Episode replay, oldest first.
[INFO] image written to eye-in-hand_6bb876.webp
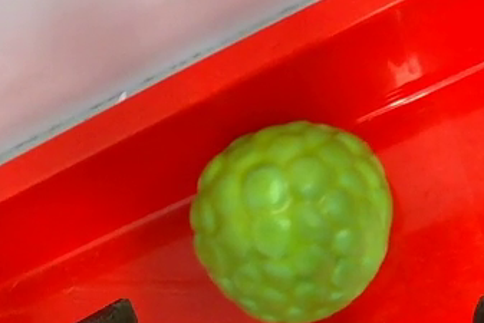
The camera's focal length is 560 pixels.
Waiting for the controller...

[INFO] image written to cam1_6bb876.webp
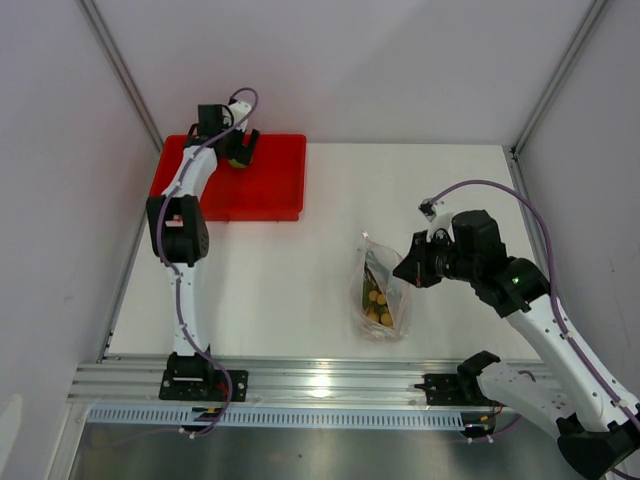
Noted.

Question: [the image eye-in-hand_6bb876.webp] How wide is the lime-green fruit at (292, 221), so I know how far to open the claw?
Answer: ~7.1cm

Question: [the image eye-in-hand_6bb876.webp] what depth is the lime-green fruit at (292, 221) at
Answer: ~17.9cm

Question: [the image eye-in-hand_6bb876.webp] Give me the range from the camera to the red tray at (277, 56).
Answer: ~18.5cm

